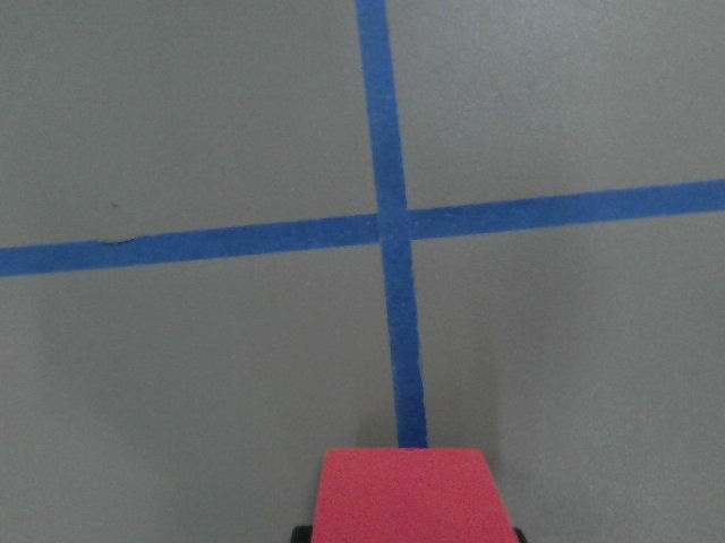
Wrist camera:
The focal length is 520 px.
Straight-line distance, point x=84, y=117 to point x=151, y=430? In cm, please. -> About 11.3cm
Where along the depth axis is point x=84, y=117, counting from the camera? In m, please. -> About 0.184m
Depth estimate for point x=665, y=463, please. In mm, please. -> About 171mm
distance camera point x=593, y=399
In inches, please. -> About 6.8in
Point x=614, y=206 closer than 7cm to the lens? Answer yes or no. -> No
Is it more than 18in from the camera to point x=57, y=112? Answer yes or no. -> No
